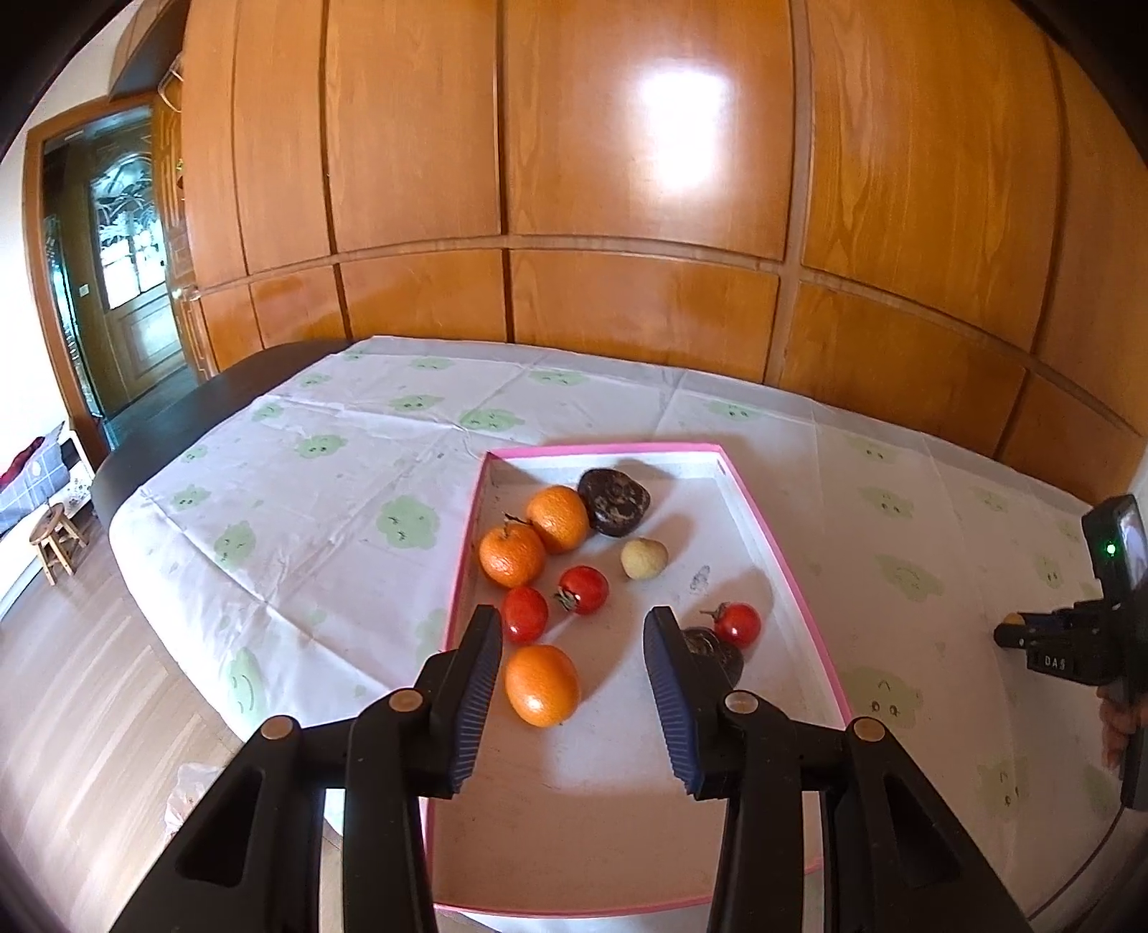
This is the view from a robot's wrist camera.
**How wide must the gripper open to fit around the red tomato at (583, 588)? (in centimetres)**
approx. 2.9 centimetres

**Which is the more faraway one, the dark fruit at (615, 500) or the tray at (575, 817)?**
the dark fruit

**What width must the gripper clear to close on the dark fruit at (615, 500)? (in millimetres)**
approx. 48 millimetres

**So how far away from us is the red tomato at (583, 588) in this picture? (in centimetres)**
approx. 23.9 centimetres

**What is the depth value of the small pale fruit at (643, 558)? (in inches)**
approx. 10.1 inches

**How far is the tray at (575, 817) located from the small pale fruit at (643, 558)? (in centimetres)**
approx. 15.0 centimetres

